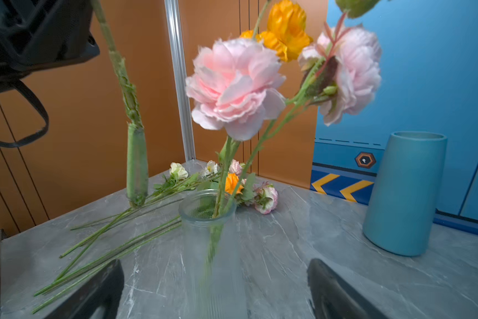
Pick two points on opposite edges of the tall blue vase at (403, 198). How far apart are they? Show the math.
Physical span: about 22.2 cm
Edge pixels: (391, 252), (418, 132)
Span in pixels = sqrt((418 - 391)^2 + (252 - 132)^2) = 123 px
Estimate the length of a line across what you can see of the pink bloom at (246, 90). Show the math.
Physical span: about 7.1 cm
Edge pixels: (194, 71), (284, 104)
Span in pixels = sqrt((284 - 194)^2 + (104 - 71)^2) = 96 px
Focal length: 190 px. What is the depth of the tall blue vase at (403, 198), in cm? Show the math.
Distance = focal length * physical span / span in pixels = 190 * 22.2 / 123 = 34.3 cm
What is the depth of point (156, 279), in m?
0.364
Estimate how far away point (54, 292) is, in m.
0.358
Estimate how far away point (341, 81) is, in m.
0.148
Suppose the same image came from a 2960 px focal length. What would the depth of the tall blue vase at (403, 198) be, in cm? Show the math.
Distance = focal length * physical span / span in pixels = 2960 * 22.2 / 123 = 534.2 cm
